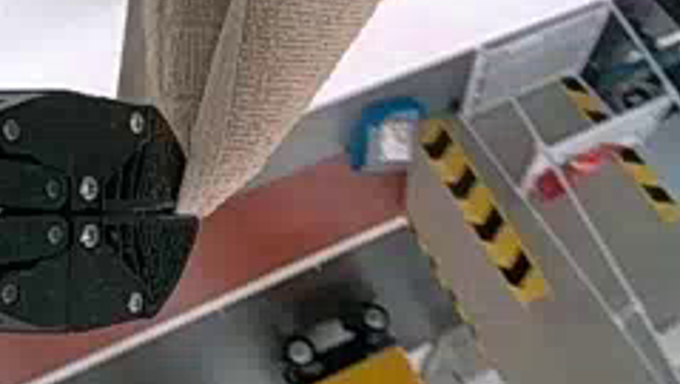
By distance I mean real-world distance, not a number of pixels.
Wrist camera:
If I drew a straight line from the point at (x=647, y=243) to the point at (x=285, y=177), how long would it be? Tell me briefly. 4.4ft or so.
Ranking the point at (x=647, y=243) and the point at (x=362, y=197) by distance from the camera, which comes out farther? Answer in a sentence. I think the point at (x=362, y=197).
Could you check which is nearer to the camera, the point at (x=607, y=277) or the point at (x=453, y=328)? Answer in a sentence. That's the point at (x=607, y=277).
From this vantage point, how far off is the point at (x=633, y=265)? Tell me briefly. Close to 6.9ft.
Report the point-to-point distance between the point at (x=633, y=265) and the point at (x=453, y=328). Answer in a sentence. The distance is about 14.9ft.
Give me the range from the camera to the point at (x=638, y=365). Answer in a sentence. It's 6.3ft away.
